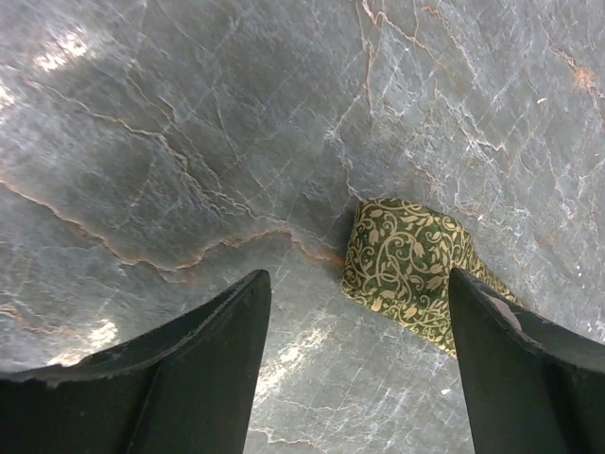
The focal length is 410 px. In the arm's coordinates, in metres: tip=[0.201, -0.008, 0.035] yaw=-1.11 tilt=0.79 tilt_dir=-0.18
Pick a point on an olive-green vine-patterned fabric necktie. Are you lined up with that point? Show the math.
Olive-green vine-patterned fabric necktie: pixel (410, 243)
Going straight down, the gripper lands at: (321, 255)
Error right in the picture ~ 0.023 m
Error up in the picture ~ 0.010 m
Picture right, in the arm's axes = (cos(yaw), sin(yaw)) = (cos(-1.11), sin(-1.11)) = (0.445, -0.896)
Picture up, in the arm's axes = (-sin(yaw), cos(yaw)) = (0.896, 0.445)
Move = error right * picture right + error up * picture up = 0.023 * (0.445, -0.896) + 0.010 * (0.896, 0.445) = (0.019, -0.016) m
Goal = tip + move = (0.201, -0.008) + (0.019, -0.016) = (0.220, -0.024) m
Length of the move = sqrt(0.019**2 + (-0.016)**2) = 0.025 m
Lined up (within 0.02 m)? 0.025 >= 0.02, so no
